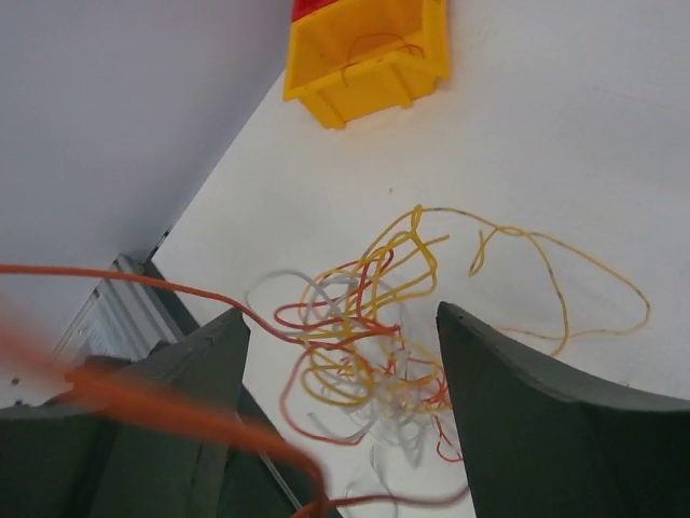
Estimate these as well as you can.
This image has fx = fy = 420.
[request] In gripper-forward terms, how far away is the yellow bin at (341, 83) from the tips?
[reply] about 0.355 m
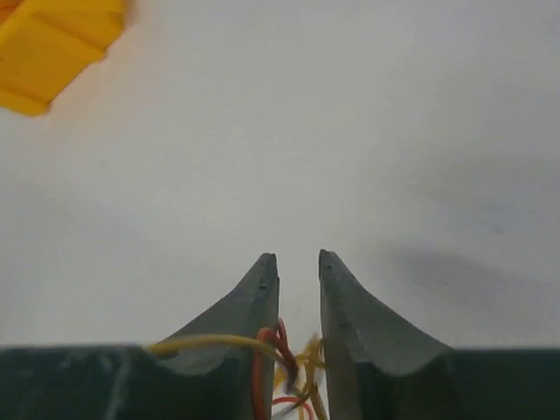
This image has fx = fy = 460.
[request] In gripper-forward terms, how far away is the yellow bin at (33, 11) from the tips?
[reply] about 0.256 m
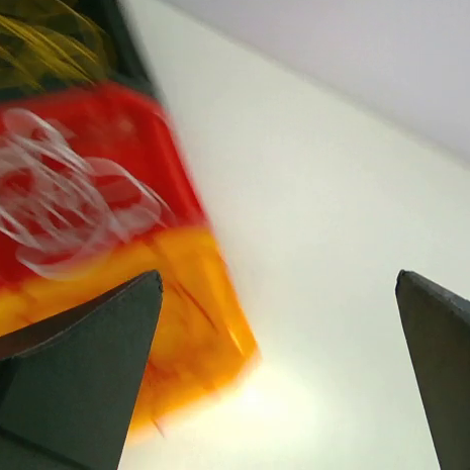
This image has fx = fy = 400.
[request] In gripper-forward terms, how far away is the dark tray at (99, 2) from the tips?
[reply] about 0.286 m
